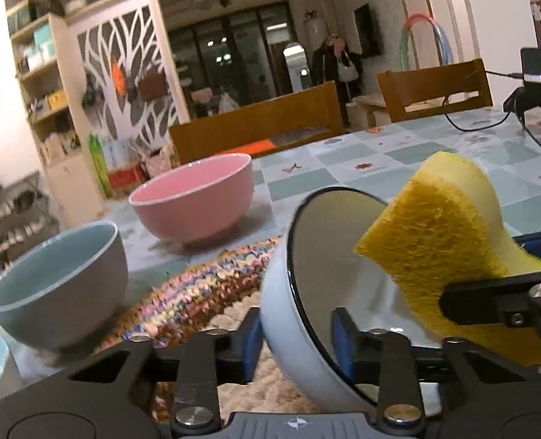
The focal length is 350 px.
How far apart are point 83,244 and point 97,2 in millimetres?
2759

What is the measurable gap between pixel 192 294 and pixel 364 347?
0.24 meters

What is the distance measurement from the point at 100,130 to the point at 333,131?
2.32m

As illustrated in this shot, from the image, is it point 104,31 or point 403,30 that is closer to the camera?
point 104,31

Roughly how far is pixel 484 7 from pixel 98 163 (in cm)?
260.3

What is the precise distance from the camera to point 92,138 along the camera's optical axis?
2433 mm

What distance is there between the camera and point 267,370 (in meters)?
0.20

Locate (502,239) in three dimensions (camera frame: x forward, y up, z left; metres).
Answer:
(0.112, -0.007, -0.086)

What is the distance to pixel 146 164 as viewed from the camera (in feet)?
8.11

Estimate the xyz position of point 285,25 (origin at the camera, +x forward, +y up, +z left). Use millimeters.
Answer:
(4984, 3051, -178)

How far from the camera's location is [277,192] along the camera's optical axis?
533mm

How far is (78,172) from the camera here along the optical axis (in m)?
2.39

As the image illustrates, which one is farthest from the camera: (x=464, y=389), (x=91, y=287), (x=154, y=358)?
(x=91, y=287)

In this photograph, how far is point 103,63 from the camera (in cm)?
240.6

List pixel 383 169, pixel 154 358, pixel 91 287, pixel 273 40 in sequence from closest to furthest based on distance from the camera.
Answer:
pixel 154 358
pixel 91 287
pixel 383 169
pixel 273 40

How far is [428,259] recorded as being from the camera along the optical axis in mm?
127

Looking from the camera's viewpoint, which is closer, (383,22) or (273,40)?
(383,22)

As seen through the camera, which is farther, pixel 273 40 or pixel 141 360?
pixel 273 40

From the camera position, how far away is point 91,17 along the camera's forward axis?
2.24 metres

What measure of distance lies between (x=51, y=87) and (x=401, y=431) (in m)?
3.02

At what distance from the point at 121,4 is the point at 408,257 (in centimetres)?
297.9

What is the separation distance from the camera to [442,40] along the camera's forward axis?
95.89 inches

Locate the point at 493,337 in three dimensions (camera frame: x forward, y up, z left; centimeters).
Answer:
(12.3, -5.0, -9.4)
